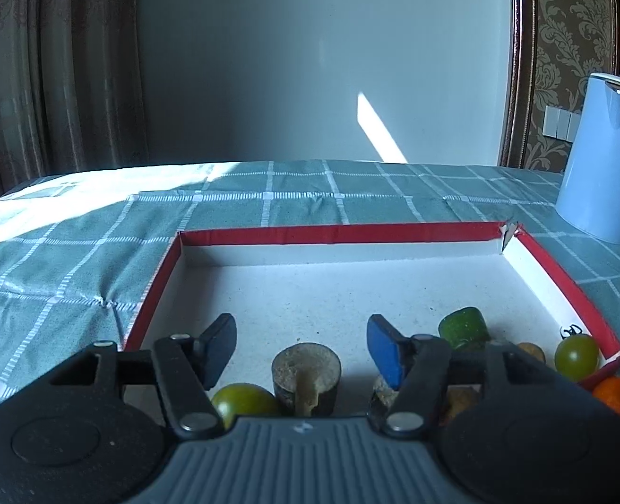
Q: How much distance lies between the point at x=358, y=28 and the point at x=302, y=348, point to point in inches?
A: 38.4
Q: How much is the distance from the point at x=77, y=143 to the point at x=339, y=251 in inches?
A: 34.7
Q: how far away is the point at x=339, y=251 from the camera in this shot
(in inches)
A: 11.7
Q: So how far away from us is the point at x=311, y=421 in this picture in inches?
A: 2.5
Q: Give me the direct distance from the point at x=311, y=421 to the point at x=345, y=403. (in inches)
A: 5.2
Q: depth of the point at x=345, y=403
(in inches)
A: 7.2
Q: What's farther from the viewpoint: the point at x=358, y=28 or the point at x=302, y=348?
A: point at x=358, y=28
